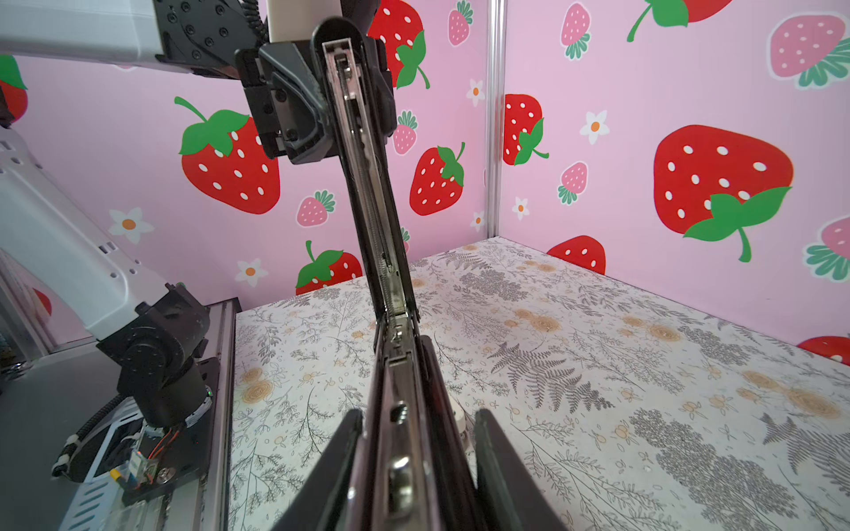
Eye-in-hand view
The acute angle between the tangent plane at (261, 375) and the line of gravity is 90°.
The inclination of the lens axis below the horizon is 24°.
